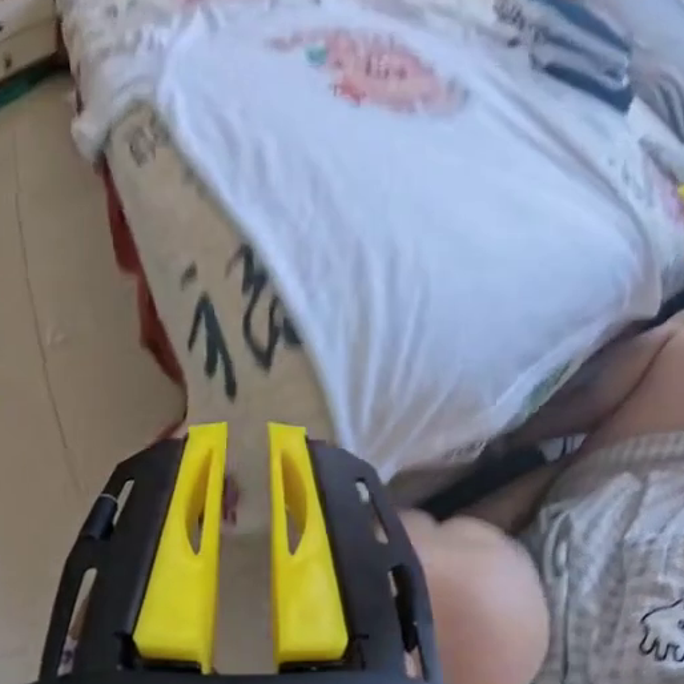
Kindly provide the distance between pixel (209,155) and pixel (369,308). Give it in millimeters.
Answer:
I'd say 202 millimeters.
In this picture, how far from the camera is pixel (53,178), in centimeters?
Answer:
About 84.2 centimeters.
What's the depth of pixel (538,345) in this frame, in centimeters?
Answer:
31.3 centimeters, roughly.
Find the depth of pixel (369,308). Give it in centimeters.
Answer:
It's 25.7 centimeters away.
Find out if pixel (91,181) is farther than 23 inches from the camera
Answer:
Yes
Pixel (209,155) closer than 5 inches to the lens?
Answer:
No
